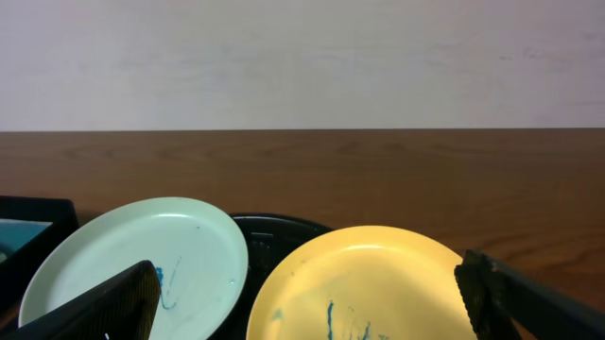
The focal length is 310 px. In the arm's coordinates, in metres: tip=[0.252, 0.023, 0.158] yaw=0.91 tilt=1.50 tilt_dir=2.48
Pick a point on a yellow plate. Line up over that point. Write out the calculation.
Yellow plate: pixel (379, 282)
Where the gripper would land: below the image
Gap right in the image ≈ 0.062 m
Gap up in the image ≈ 0.119 m
Image right, in the arm's axes = (cos(yaw), sin(yaw)) = (cos(0.91), sin(0.91)) = (0.614, 0.790)
Image up, in the arm's axes = (-sin(yaw), cos(yaw)) = (-0.790, 0.614)
Move = gap right · image right + gap up · image up = 0.062 · (0.614, 0.790) + 0.119 · (-0.790, 0.614) = (-0.056, 0.122) m
Target = tip + move = (0.252, 0.023) + (-0.056, 0.122) = (0.196, 0.145) m
Distance to move = √((-0.056)² + 0.122²) = 0.134 m
Already lined up (within 0.02 m)? 0.134 ≥ 0.02, so no
